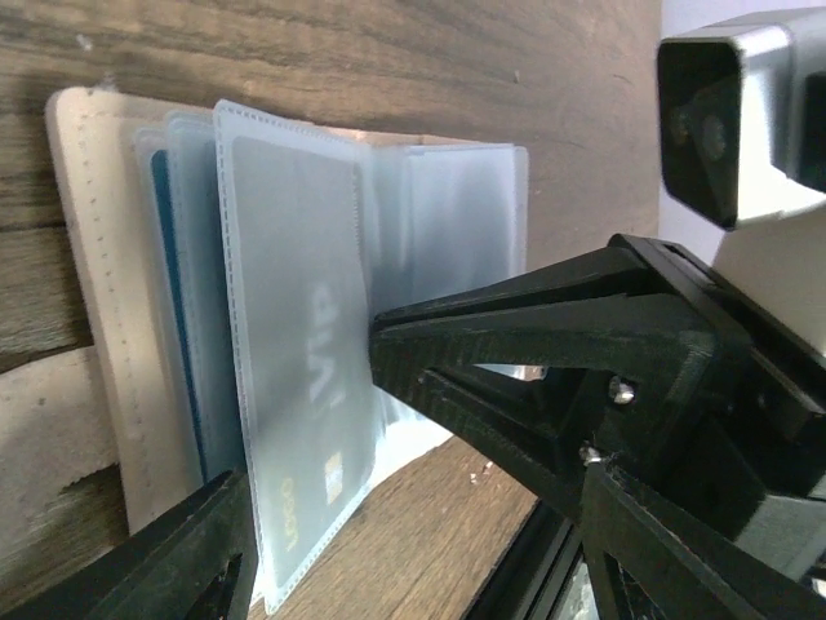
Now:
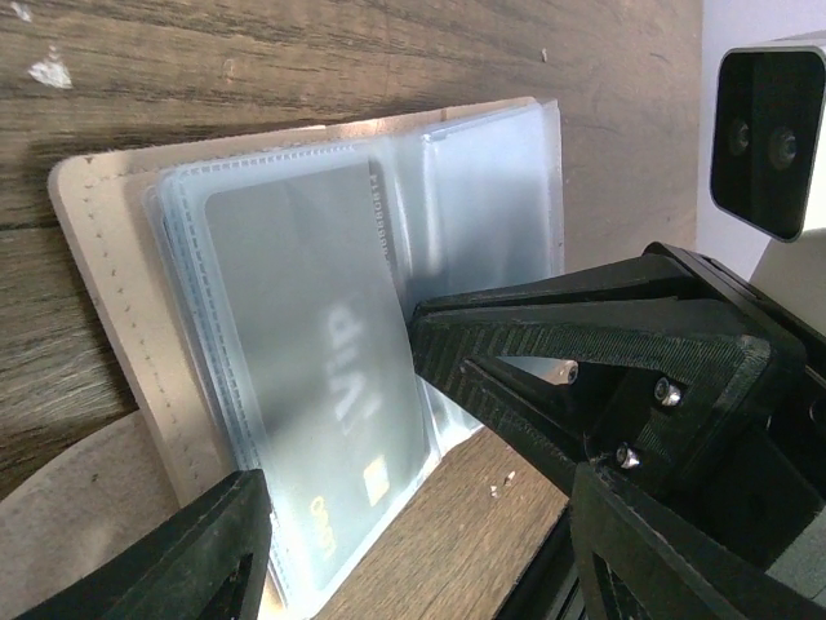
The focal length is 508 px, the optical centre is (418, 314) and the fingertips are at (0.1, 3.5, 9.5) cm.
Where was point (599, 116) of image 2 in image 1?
[567, 132]
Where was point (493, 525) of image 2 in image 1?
[473, 510]
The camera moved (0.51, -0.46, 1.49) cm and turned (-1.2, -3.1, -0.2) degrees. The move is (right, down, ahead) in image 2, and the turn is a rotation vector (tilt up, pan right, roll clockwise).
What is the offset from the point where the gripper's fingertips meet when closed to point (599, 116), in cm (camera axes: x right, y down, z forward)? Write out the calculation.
Same point in image 1: (567, 132)
Lens distortion: small
Corrected for the turn = (567, 132) rotated by (1.2, 3.1, 0.2) degrees = (599, 117)
Parallax in y = 117 − 116 = 1 px, too small to triangulate
Estimated depth ≈ 27.8 cm
Right of the camera = (x − centre x) × depth ÷ focal length = (599 − 418) × 27.8 ÷ 508 = 9.9 cm
Down from the camera = (y − centre y) × depth ÷ focal length = (116 − 314) × 27.8 ÷ 508 = -10.8 cm
From the fingertips = (right, down, depth) − fingertips = (9.9, -10.8, 27.8) − (0.1, 3.5, 9.5) = (9.8, -14.3, 18.3) cm
Between the fingers? no
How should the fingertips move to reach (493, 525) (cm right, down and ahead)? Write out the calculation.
Same point in image 1: (473, 510)
Lens distortion: small
Corrected for the turn = (473, 510) rotated by (1.2, 3.1, 0.2) degrees = (500, 499)
Parallax in y = 499 − 525 = -26 px
Pixels from centre = 499 − 314 = 185 px
Depth = (focal length × move down − pixels from centre × move ahead) ÷ parallax = (508 × (-0.46) − 185 × 1.49) ÷ (-26) = (-233.68 − 275.65) ÷ (-26) = -509.33 ÷ (-26) = 19.6 cm
Right of the camera = (x − centre x) × depth ÷ focal length = (493 − 418) × 19.6 ÷ 508 = 2.9 cm
Down from the camera = (y − centre y) × depth ÷ focal length = (525 − 314) × 19.6 ÷ 508 = 8.1 cm
From the fingertips = (right, down, depth) − fingertips = (2.9, 8.1, 19.6) − (0.1, 3.5, 9.5) = (2.8, 4.6, 10.1) cm
Between the fingers? no
